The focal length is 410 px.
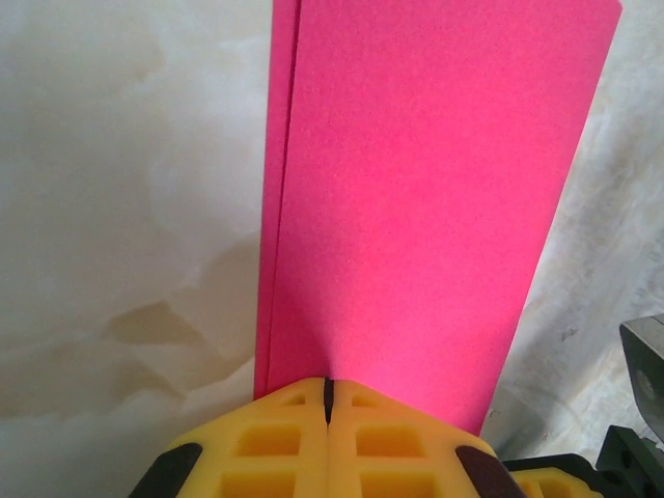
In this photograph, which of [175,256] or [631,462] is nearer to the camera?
[175,256]

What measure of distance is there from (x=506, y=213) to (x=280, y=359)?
7.5cm

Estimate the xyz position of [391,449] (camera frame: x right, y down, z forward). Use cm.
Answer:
(1.2, 3.6, 7.3)

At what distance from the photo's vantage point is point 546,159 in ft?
0.381

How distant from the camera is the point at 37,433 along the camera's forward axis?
2.37 inches

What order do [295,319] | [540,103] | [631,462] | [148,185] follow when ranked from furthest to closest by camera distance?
[631,462] → [540,103] → [295,319] → [148,185]

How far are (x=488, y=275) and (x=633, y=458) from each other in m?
0.110

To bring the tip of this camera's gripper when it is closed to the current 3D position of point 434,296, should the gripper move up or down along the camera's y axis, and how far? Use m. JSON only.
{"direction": "up", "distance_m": 0.023}

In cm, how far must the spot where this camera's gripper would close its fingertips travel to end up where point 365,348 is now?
1.5

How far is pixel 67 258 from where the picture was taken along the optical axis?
0.055 metres

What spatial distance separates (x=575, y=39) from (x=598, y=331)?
0.508ft

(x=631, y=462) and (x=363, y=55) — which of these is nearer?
(x=363, y=55)

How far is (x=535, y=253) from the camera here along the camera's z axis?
13.3 centimetres

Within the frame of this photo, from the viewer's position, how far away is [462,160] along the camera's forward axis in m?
0.094

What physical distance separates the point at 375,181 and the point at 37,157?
0.055 metres

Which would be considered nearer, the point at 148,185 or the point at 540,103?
the point at 148,185

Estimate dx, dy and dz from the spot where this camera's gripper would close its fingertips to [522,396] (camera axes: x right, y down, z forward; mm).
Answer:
(83, 27, 79)

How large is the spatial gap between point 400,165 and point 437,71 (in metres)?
0.020

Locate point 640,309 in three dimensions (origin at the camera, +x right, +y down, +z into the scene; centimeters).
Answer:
(18.5, 3.3, 23.6)

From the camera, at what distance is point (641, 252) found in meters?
0.200

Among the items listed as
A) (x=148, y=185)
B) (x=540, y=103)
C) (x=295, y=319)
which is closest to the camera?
(x=148, y=185)

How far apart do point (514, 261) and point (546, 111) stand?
44 millimetres

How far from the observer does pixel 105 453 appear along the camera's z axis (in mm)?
68

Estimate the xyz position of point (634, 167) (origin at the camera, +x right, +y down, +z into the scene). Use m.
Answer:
(0.121, -0.033, 0.157)

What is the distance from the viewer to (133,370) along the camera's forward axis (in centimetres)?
6.6

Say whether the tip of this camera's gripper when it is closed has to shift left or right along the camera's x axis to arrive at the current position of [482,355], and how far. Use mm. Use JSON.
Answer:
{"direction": "right", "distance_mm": 52}

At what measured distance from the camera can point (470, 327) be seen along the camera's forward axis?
0.409 feet
